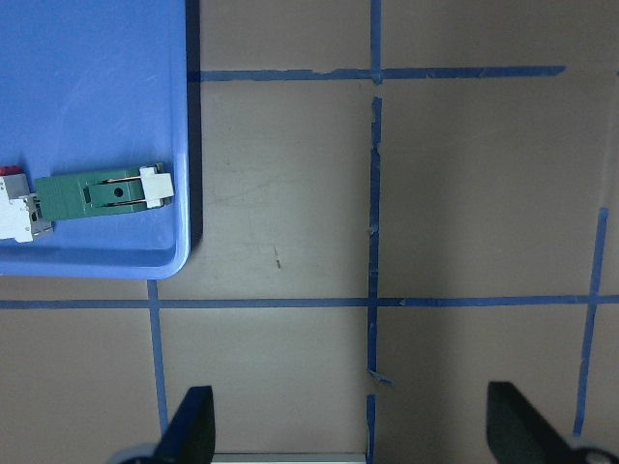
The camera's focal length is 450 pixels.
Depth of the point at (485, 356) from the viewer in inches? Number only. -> 19.8
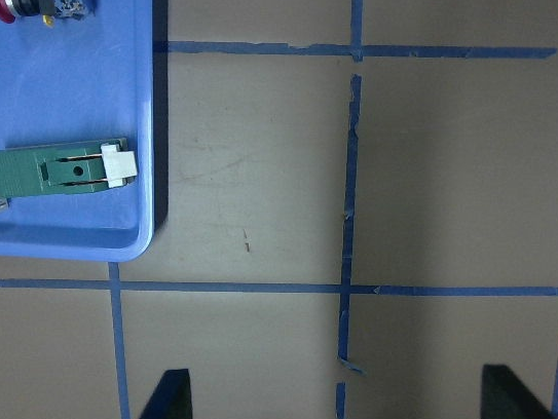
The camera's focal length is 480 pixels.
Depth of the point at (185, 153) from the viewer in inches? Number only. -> 18.4
